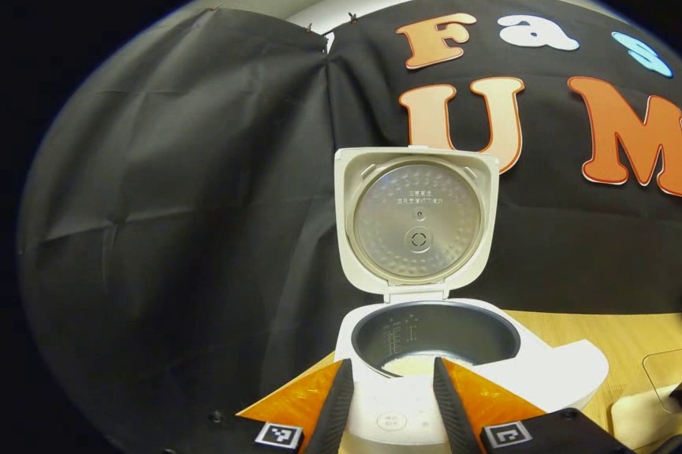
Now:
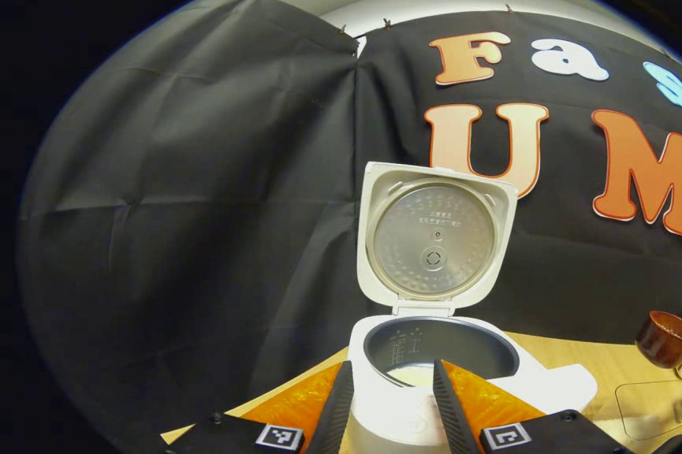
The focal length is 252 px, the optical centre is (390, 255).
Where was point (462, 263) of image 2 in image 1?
[450, 241]
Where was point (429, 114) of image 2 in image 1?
[403, 98]
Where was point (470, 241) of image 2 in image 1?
[455, 218]
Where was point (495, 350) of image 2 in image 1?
[495, 331]
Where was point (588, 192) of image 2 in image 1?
[576, 159]
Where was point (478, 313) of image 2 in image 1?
[476, 292]
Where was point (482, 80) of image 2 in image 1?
[452, 60]
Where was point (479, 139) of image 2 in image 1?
[457, 117]
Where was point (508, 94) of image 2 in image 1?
[481, 71]
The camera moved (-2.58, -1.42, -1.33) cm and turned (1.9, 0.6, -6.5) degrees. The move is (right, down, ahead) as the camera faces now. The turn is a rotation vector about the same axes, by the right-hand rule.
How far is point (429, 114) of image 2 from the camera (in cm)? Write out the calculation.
Same point in image 1: (403, 98)
Lens distortion: too large to triangulate
Depth by eye ≈ 59.9 cm
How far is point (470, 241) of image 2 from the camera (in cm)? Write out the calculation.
Same point in image 1: (455, 218)
Lens distortion: small
Corrected for the turn = (455, 218) rotated by (-1.9, -0.6, 6.5) degrees = (455, 234)
Parallax in x = 455 - 470 = -15 px
Pixels from centre = 455 - 390 = 65 px
Depth = (focal length · move right - pixels from centre · move ahead) / parallax = (252 · (-2.58) - 65 · (-1.33)) / (-15) = (-650.16 - (-86.45)) / (-15) = -563.71 / (-15) = 37.6 cm
